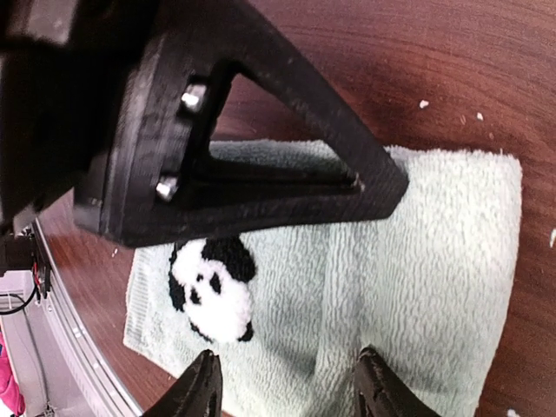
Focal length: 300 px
1. Which has more distance from the camera: pixel (125, 371) or pixel (248, 309)?
Pixel (125, 371)
2. From where the camera is, is pixel (156, 309) the more distant one compared to pixel (378, 120)? Return a boolean.
True
3. Kindly provide the distance between pixel (125, 371) and pixel (378, 120).
Approx. 27.2 centimeters
